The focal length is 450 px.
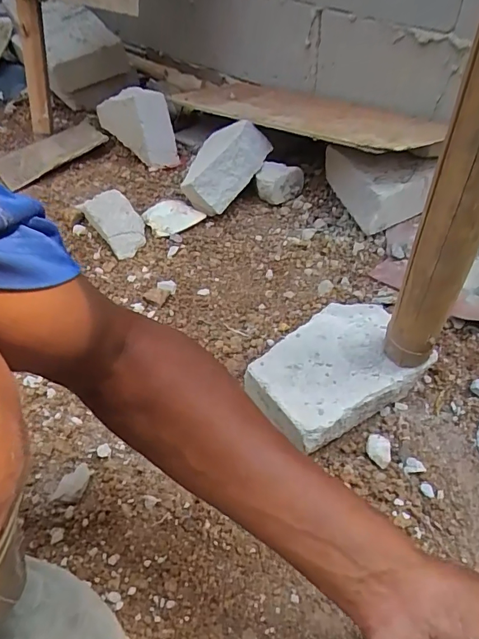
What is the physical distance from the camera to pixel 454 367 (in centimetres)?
59.5

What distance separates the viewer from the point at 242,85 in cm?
111.6

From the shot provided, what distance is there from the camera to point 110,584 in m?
0.444

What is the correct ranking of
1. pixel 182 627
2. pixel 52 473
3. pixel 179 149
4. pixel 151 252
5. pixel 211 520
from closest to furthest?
pixel 182 627, pixel 211 520, pixel 52 473, pixel 151 252, pixel 179 149

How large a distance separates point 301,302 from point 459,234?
13.17 inches

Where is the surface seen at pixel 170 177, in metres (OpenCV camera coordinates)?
(-0.143, -0.294, 0.927)

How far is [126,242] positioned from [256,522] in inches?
23.36

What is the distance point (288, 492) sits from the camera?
11.41 inches

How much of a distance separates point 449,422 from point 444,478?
2.93 inches

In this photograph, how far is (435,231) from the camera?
0.373 meters

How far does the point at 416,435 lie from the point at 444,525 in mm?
103

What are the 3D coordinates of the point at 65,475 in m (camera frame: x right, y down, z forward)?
(-0.205, 0.183, 0.528)

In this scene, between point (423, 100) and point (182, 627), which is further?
point (423, 100)

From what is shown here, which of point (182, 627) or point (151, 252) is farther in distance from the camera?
point (151, 252)

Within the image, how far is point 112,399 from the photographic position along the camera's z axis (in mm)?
302

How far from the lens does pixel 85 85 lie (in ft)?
4.046

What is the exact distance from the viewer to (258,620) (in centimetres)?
42.3

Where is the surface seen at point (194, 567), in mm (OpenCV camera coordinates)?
(-45, 250, 452)

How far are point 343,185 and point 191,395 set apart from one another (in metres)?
0.647

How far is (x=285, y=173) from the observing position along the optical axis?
82.6 cm

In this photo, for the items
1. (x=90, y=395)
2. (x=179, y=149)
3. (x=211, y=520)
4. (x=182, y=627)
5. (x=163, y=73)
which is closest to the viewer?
(x=90, y=395)

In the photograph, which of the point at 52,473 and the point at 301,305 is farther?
the point at 301,305

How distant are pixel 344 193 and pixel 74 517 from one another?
26.86 inches
